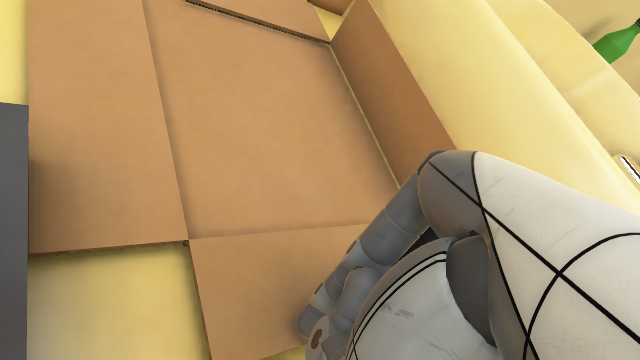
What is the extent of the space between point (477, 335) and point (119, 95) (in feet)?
0.665

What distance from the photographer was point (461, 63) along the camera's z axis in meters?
0.340

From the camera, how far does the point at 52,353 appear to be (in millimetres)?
134

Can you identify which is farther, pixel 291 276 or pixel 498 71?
pixel 498 71

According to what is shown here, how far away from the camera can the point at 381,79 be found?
0.317m

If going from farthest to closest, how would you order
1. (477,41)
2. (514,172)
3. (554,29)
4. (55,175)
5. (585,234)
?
(554,29) > (477,41) > (55,175) > (514,172) > (585,234)

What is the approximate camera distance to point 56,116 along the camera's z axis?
17.5 centimetres

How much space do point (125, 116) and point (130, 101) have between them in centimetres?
1.2

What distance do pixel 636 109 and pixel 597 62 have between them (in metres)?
0.119

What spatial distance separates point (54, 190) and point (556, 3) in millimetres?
1077

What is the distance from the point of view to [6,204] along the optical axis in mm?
117

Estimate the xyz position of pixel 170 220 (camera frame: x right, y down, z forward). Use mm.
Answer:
(-71, 19, 178)

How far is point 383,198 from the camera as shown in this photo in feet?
0.947

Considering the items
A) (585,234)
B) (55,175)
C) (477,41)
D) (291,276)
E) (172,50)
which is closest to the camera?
(585,234)

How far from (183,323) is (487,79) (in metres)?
0.298

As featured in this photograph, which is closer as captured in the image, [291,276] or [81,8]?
[291,276]

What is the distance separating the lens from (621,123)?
0.728 m

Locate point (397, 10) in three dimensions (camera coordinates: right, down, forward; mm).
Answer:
(83, -182, 401)

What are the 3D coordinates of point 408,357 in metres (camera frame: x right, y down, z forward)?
(0.019, 0.039, 0.082)

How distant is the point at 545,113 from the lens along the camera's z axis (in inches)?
11.23

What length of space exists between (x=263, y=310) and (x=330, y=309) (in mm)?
35

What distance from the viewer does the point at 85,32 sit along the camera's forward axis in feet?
0.694

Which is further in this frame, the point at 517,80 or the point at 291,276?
the point at 517,80
